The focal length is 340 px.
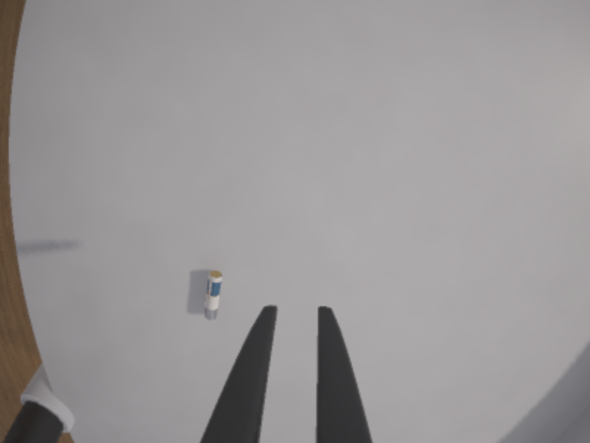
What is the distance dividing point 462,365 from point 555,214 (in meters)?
0.183

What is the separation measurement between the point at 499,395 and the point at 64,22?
1.909 feet

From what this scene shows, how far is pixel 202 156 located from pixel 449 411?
39.4cm

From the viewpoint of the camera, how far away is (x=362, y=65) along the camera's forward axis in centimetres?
19.9

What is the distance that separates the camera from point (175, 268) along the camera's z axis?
10.30 inches

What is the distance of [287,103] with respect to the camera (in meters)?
0.210

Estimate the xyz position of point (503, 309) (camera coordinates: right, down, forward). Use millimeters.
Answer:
(200, 86, 280)

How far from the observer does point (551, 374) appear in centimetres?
33.2

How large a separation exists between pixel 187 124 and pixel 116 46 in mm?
78

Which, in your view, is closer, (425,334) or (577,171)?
(577,171)

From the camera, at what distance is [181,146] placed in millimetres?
222

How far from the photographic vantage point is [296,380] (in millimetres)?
315

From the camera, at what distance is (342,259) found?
0.256 m

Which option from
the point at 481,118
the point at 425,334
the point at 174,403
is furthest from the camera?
the point at 174,403

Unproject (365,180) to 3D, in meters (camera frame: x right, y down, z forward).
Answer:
(0.048, -0.028, 0.230)

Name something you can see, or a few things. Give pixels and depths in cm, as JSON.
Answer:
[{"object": "battery", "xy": [212, 295], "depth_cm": 25.9}]

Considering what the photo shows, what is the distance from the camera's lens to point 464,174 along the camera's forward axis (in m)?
0.227
